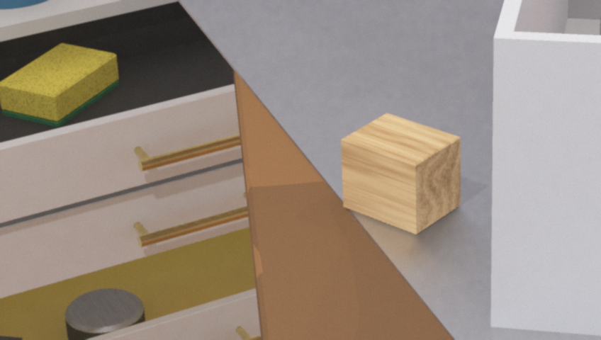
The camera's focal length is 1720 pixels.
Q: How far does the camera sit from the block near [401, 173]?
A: 70.9 centimetres.
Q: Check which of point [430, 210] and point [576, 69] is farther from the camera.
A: Point [430, 210].
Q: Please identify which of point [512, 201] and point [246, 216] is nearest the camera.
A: Point [512, 201].
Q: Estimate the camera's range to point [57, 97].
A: 168.0 centimetres.
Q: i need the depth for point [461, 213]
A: 73.2 centimetres.
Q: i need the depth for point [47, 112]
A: 169.0 centimetres.
